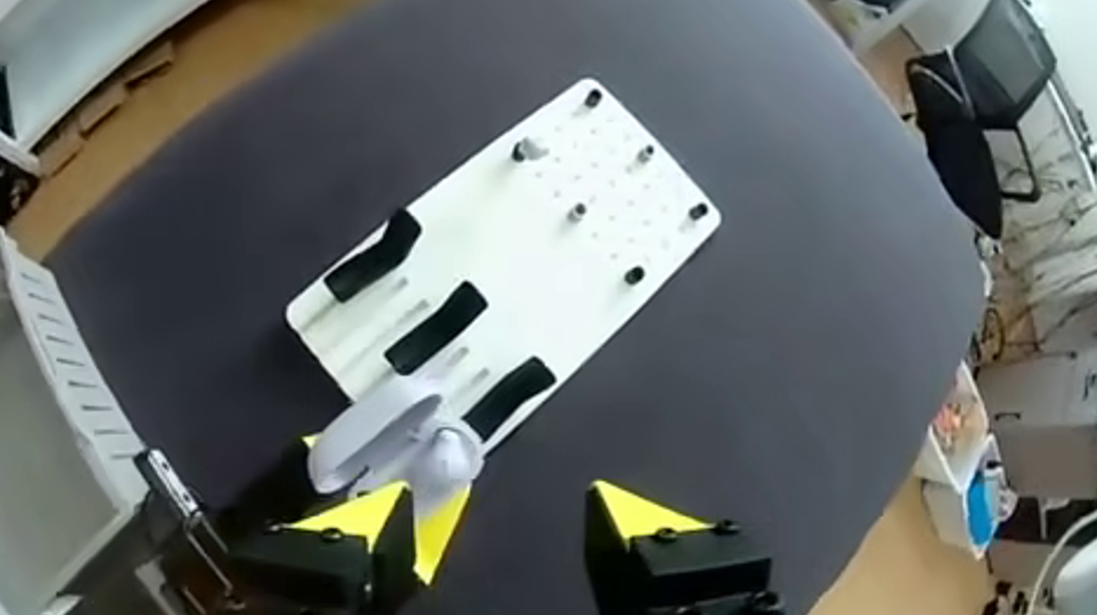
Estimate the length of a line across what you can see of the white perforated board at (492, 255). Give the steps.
Real size ≈ 15.8 cm
Opposite edges: (433, 188), (585, 361)
Size in pixels = √((585 − 433)² + (361 − 188)²) = 230 px
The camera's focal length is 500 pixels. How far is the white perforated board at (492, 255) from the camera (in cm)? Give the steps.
Distance from the camera = focal length × real size / size in pixels = 500 × 15.8 / 230 = 34.3 cm
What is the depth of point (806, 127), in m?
0.419
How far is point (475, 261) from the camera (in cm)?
33.1
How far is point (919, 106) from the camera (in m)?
1.020
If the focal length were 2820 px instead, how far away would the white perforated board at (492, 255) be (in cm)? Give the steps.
Distance from the camera = focal length × real size / size in pixels = 2820 × 15.8 / 230 = 193.7 cm
